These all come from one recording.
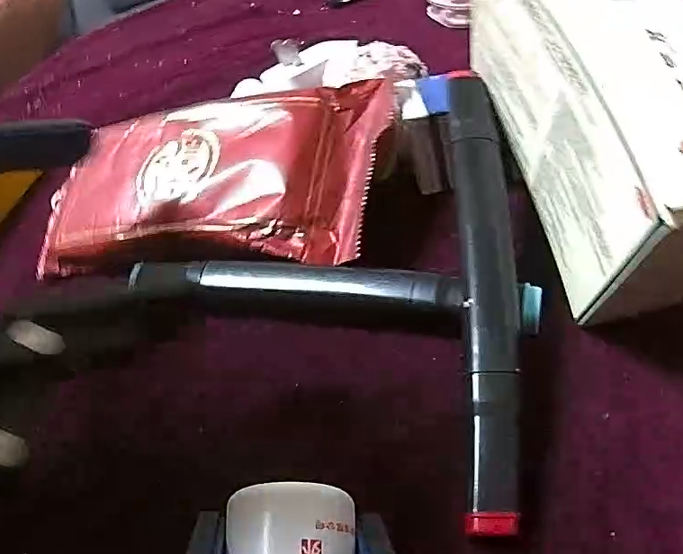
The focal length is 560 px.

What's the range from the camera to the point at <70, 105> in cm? Its depth is about 45.9 centimeters.
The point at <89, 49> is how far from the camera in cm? It's 64.5 centimeters away.
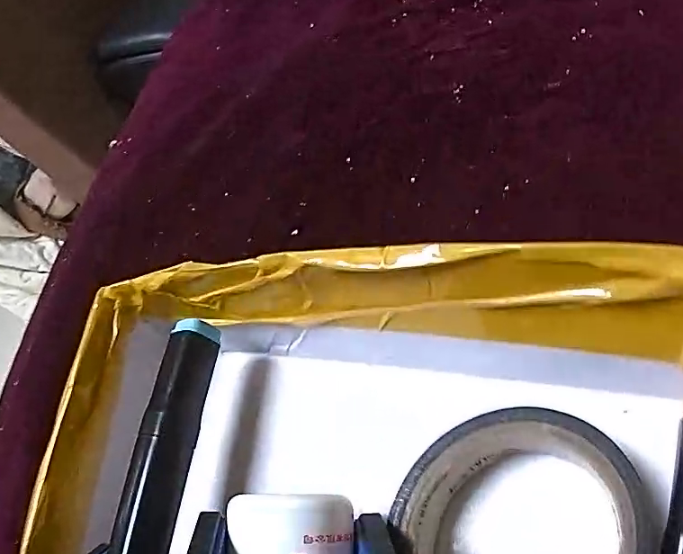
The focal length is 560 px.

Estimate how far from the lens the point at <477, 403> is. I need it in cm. 12.4 centimeters or so.
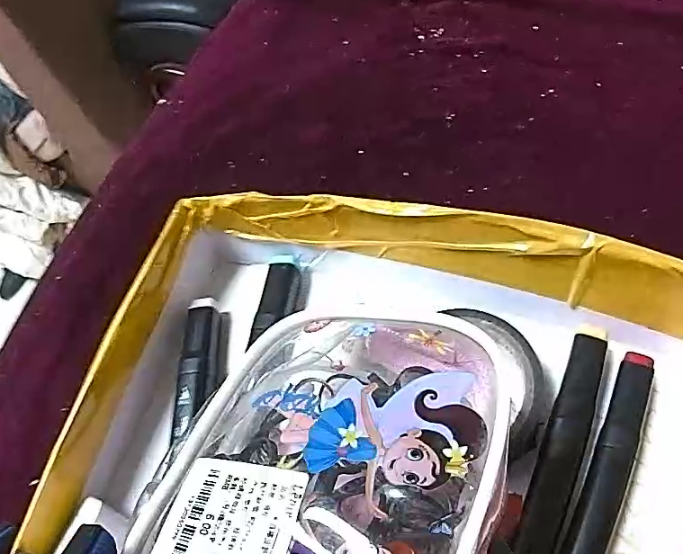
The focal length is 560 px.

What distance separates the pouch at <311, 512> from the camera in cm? Approximately 10.0 centimeters.
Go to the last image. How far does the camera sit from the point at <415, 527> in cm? Maybe 9.7 centimeters.
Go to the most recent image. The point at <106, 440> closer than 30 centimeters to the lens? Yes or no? yes
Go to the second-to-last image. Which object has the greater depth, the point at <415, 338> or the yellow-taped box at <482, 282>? The point at <415, 338> is the farther one.
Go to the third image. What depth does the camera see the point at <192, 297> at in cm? The point at <192, 297> sits about 23.3 centimeters away.
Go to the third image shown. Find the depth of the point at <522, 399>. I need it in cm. 16.4 centimeters.
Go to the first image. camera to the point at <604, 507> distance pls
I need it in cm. 10.8 centimeters from the camera.
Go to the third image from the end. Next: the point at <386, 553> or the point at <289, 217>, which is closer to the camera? Pretty sure it's the point at <386, 553>.
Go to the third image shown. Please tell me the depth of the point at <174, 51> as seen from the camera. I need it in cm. Maybe 115.2 centimeters.
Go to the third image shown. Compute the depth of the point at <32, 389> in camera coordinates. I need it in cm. Roughly 24.8 centimeters from the viewpoint.
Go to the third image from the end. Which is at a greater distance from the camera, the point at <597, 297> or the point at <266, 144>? It would be the point at <266, 144>.
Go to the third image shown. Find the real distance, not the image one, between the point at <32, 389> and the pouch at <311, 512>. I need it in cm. roughly 21.3 centimeters
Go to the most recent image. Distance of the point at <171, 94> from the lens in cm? I'd say 35.2 centimeters.
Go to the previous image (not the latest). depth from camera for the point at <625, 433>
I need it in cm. I'd say 10.3 centimeters.
